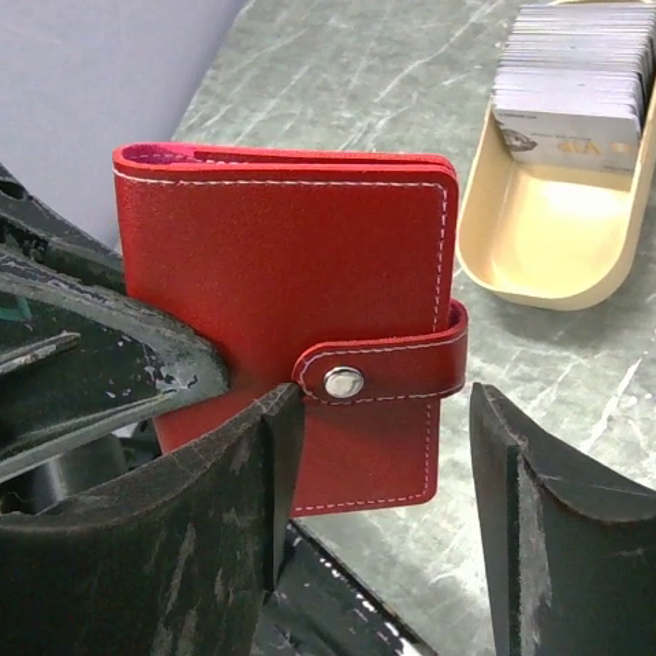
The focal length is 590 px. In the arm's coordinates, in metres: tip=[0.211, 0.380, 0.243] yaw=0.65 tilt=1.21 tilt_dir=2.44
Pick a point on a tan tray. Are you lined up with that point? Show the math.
Tan tray: at (551, 219)
Going straight down, the gripper lands at: (384, 399)
Error right in the image ≈ -0.013 m, ignoring height (the point only appears right of the landing spot because of the viewpoint)
Error up in the image ≈ 0.148 m
Image right, in the arm's axes = (cos(yaw), sin(yaw)) = (cos(0.65), sin(0.65)) = (0.796, 0.605)
Image up, in the arm's axes = (-sin(yaw), cos(yaw)) = (-0.605, 0.796)
Move = error right × image right + error up × image up = -0.013 × (0.796, 0.605) + 0.148 × (-0.605, 0.796) = (-0.100, 0.110) m
New position = tip + move = (0.211, 0.380) + (-0.100, 0.110) = (0.111, 0.490) m
Distance to move = √((-0.100)² + 0.110²) = 0.149 m
Lined up (within 0.02 m)? 0.149 ≥ 0.02, so no
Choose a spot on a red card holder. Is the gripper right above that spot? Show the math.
Red card holder: at (289, 242)
Going straight down, the gripper lands at: (384, 399)
Error right in the image ≈ -0.002 m
Error up in the image ≈ 0.029 m
Image right, in the arm's axes = (cos(yaw), sin(yaw)) = (cos(0.65), sin(0.65)) = (0.796, 0.605)
Image up, in the arm's axes = (-sin(yaw), cos(yaw)) = (-0.605, 0.796)
Move = error right × image right + error up × image up = -0.002 × (0.796, 0.605) + 0.029 × (-0.605, 0.796) = (-0.019, 0.022) m
New position = tip + move = (0.211, 0.380) + (-0.019, 0.022) = (0.192, 0.402) m
Distance to move = √((-0.019)² + 0.022²) = 0.029 m
Lined up (within 0.02 m)? 0.029 ≥ 0.02, so no
